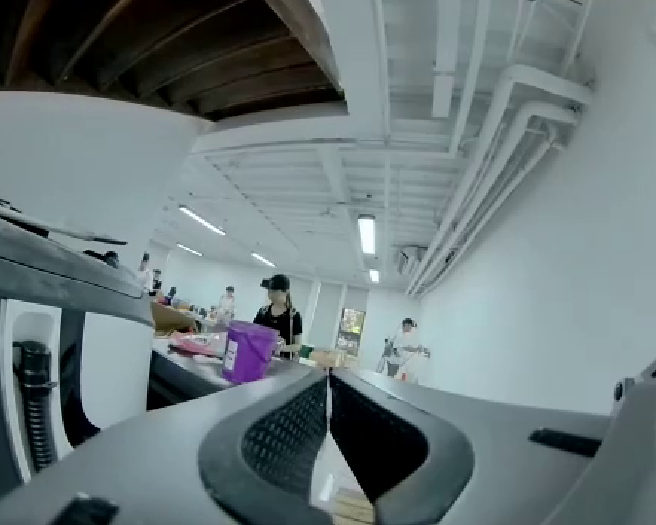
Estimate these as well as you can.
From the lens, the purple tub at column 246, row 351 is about 2 feet away.
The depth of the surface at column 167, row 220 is 13 feet.
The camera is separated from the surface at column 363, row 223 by 9 feet.
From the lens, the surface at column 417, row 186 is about 8 feet away.
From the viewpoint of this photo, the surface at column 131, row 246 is 4 feet away.
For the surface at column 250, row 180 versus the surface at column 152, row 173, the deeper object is the surface at column 250, row 180.
